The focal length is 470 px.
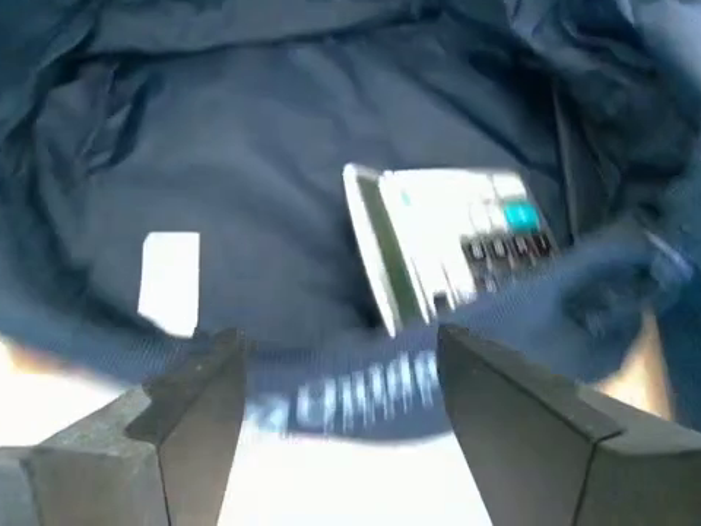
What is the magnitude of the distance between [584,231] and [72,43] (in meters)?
0.348

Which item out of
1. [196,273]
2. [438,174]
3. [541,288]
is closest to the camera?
[541,288]

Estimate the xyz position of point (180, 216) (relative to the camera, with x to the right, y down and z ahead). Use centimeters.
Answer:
(-10.6, -2.9, 28.6)

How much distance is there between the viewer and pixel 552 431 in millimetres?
68

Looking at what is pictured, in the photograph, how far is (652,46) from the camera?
25.9 cm

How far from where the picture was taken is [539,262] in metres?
0.313

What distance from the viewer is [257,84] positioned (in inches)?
13.06

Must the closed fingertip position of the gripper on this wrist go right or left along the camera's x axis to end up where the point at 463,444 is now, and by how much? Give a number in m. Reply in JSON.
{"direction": "right", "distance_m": 0.023}

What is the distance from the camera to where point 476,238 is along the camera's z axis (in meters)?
0.308

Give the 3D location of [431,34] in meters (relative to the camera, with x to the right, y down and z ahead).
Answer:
(0.062, -0.177, 0.375)

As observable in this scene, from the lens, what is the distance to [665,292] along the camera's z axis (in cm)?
21.6

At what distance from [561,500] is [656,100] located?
0.311 metres

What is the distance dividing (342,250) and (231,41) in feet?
0.556

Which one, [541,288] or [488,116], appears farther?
[488,116]

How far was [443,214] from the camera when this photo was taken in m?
0.309

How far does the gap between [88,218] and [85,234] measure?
1.1 cm

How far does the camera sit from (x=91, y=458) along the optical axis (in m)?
0.039

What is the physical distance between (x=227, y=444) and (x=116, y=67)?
31.0cm

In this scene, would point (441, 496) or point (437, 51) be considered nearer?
point (441, 496)

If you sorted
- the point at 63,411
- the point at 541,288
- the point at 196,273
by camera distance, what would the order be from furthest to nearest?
the point at 196,273
the point at 63,411
the point at 541,288

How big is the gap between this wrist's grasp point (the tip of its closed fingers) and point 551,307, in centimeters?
12.8

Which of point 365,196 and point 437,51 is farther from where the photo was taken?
point 437,51

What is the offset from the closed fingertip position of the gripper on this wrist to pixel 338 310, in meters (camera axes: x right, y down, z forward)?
(-0.007, 0.009, 0.175)

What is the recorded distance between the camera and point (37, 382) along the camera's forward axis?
236 mm

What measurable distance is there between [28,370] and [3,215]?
83 millimetres

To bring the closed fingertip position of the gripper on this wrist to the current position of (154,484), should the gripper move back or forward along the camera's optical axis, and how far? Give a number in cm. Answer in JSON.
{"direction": "back", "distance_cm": 5.7}

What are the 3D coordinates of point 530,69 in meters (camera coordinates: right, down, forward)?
(0.131, -0.141, 0.360)
